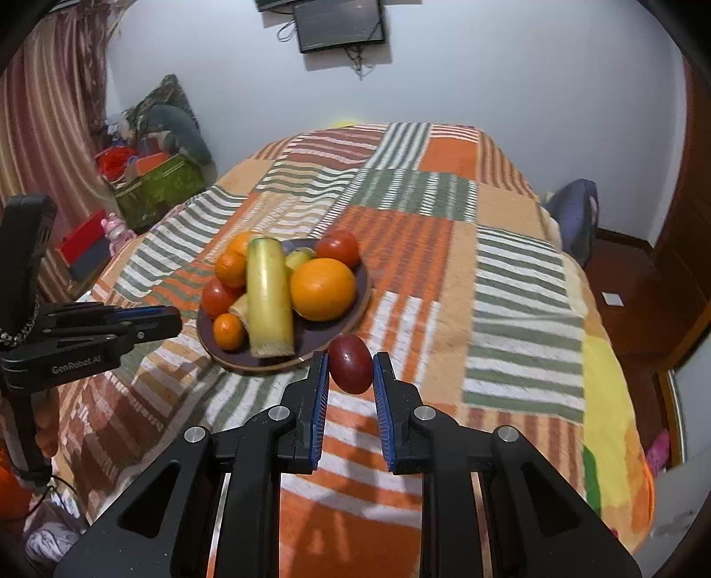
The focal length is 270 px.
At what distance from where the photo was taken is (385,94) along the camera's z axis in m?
1.04

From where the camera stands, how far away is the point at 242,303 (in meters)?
0.25

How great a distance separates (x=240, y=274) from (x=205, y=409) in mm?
129

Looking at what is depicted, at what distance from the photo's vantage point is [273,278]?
22.8 centimetres

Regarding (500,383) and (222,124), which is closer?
(500,383)

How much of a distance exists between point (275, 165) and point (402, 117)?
915 mm

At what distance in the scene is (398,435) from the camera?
0.07 meters

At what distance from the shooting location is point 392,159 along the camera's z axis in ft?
1.68

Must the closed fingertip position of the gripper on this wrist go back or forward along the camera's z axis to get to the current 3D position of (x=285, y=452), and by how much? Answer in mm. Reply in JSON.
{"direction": "back", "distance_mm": 64}

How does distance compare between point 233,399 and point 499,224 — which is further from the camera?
point 499,224

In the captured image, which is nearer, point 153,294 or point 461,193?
point 153,294

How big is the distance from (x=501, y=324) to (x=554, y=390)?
8.3 cm

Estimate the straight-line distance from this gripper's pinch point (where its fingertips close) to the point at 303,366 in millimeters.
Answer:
107

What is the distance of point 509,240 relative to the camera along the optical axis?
31.8 cm

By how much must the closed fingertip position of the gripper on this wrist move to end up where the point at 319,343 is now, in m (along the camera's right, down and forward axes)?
(-0.025, 0.004, 0.099)

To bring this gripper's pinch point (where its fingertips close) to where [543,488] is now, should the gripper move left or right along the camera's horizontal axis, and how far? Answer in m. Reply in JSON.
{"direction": "right", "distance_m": 0.048}

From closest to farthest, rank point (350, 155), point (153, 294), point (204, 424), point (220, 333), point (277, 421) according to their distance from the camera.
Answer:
point (277, 421) < point (204, 424) < point (220, 333) < point (153, 294) < point (350, 155)

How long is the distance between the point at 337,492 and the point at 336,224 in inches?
13.40

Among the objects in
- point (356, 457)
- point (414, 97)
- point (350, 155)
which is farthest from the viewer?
point (414, 97)

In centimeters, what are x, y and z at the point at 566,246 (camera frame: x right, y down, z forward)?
(104.4, -23.3, 98.9)

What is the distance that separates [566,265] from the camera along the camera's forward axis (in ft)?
0.92

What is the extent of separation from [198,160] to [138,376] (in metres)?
1.60

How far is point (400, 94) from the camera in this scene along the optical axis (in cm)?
102.2

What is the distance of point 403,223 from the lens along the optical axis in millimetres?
376

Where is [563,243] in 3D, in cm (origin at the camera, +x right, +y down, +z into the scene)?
(102.9, -24.3, 99.7)

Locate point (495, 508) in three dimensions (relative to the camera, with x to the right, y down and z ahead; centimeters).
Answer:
(3.8, 5.5, 4.7)

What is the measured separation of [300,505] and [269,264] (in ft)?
0.63
